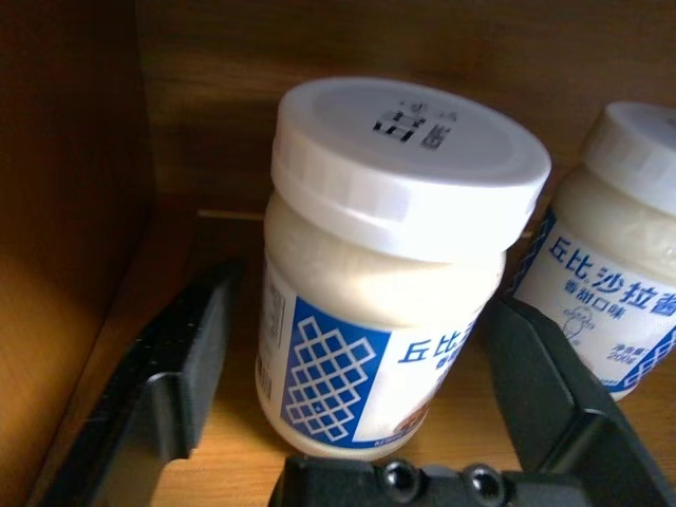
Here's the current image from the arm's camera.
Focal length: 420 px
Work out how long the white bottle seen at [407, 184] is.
9.4 centimeters.

